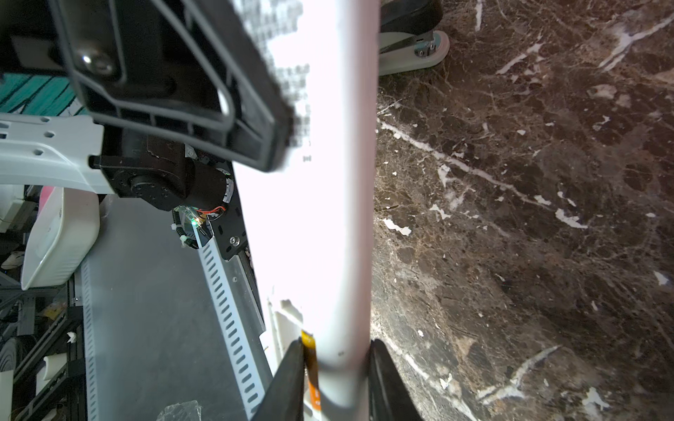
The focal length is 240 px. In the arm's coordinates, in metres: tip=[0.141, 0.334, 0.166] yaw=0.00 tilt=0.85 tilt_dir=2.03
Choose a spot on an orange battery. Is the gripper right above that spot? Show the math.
Orange battery: at (309, 360)
Going straight down, the gripper lands at: (331, 353)
Offset right in the image ≈ -0.003 m
Offset up in the image ≈ 0.000 m
Image right, in the arm's axes = (cos(yaw), sin(yaw)) = (cos(0.00), sin(0.00)) = (1.000, 0.000)
Image up, in the arm's axes = (-sin(yaw), cos(yaw)) = (0.000, 1.000)
Move = offset right × image right + offset up × image up = -0.003 × (1.000, 0.000) + 0.000 × (0.000, 1.000) = (-0.003, 0.000) m
Target = tip + move = (0.141, 0.334) + (-0.003, 0.000) = (0.138, 0.334) m
Distance to move = √((-0.003)² + 0.000²) = 0.003 m
Lined up (within 0.02 m)? 0.003 < 0.02, so yes
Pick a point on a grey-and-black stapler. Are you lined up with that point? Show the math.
Grey-and-black stapler: at (411, 48)
Going straight down, the gripper lands at: (331, 353)
Offset right in the image ≈ 0.034 m
Offset up in the image ≈ 0.267 m
Image right, in the arm's axes = (cos(yaw), sin(yaw)) = (cos(0.00), sin(0.00)) = (1.000, 0.000)
Image up, in the arm's axes = (-sin(yaw), cos(yaw)) = (0.000, 1.000)
Move = offset right × image right + offset up × image up = 0.034 × (1.000, 0.000) + 0.267 × (0.000, 1.000) = (0.034, 0.267) m
Target = tip + move = (0.141, 0.334) + (0.034, 0.267) = (0.175, 0.601) m
Distance to move = √(0.034² + 0.267²) = 0.269 m
Lined up (within 0.02 m)? 0.269 ≥ 0.02, so no
